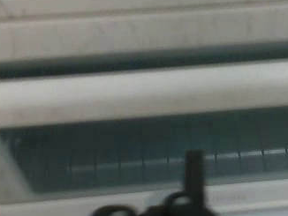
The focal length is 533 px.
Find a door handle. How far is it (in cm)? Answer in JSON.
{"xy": [199, 92], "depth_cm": 27.7}
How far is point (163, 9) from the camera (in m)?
0.28
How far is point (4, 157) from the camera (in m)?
0.40
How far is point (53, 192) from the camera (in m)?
0.46
